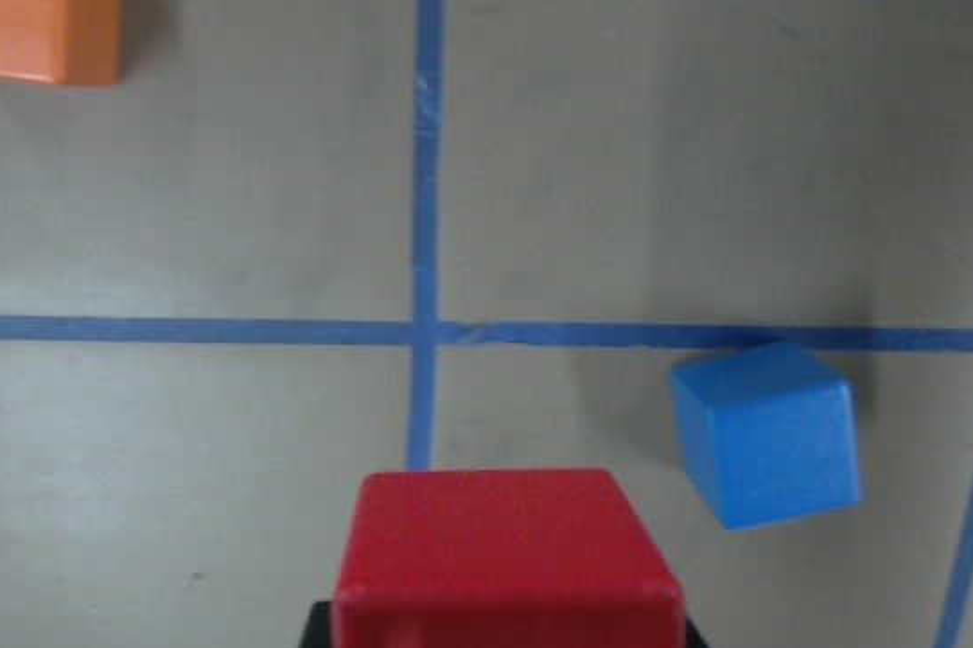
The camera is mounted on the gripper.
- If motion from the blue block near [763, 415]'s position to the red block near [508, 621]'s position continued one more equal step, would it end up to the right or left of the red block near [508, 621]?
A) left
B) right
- A) left
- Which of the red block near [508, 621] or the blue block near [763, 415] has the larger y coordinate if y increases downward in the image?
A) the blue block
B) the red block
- B) the red block
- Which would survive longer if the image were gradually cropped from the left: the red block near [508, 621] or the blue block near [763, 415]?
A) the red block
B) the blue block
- B) the blue block
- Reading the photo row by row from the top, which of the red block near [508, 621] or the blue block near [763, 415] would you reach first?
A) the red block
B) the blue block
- B) the blue block
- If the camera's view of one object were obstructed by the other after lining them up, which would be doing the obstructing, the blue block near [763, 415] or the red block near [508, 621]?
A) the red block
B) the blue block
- A) the red block
